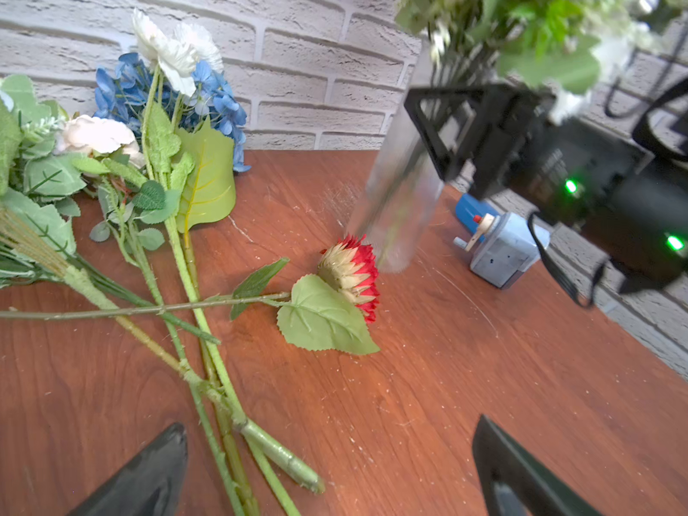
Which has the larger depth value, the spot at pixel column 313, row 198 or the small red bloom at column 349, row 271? The spot at pixel column 313, row 198 is the farther one.
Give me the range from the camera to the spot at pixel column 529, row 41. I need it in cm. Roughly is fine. I'd say 17 centimeters.
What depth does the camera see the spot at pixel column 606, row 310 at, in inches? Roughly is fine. 20 inches.
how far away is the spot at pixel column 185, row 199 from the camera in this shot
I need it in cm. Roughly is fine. Approximately 29 centimeters.
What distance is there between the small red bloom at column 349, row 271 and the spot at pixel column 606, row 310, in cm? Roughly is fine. It's about 52 centimeters.
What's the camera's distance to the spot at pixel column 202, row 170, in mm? It's 302 millimeters away.
